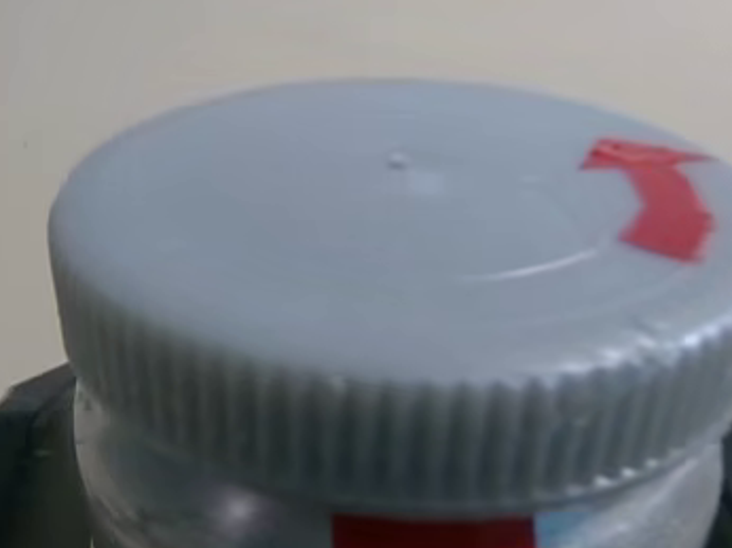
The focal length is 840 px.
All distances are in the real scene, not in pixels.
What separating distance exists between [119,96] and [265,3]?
7.29 inches

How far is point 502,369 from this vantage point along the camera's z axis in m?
0.055

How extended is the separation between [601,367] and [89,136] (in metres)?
0.337

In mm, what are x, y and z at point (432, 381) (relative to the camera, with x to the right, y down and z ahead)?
(4, 7, 55)

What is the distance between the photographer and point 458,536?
0.214ft

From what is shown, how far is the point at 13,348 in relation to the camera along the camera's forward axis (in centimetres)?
22.1

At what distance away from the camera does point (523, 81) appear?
0.438 meters

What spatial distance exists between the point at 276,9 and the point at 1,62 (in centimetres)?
17.9

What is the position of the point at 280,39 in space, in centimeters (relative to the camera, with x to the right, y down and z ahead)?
(-5.0, -13.5, 49.3)

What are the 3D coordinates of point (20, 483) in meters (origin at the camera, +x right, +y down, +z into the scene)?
(-0.037, 0.023, 0.085)

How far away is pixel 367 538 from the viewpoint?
0.210ft

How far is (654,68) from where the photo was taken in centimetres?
46.4

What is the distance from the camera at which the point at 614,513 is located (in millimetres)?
71

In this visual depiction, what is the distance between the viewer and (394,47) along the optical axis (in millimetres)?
482

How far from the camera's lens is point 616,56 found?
1.571 ft
